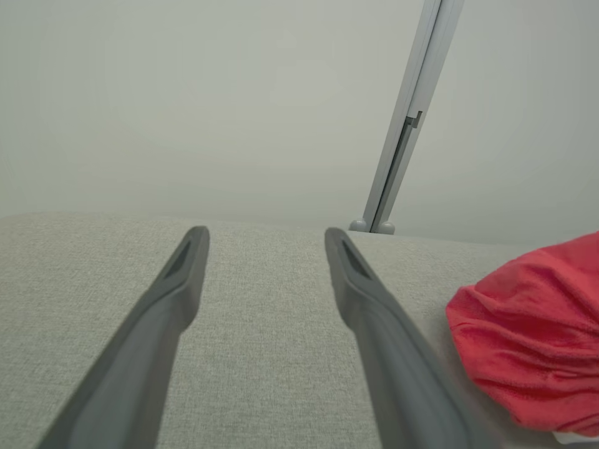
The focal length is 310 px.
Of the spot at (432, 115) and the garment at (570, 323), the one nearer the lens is the garment at (570, 323).
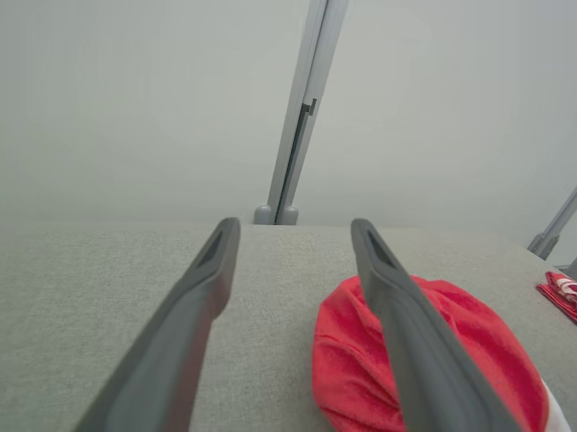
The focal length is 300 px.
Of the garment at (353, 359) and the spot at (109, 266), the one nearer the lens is the garment at (353, 359).
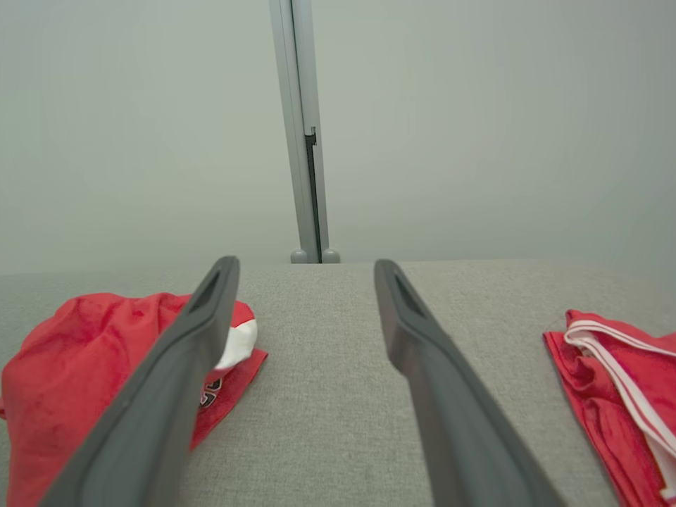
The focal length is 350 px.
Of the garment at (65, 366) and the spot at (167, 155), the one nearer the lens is the garment at (65, 366).
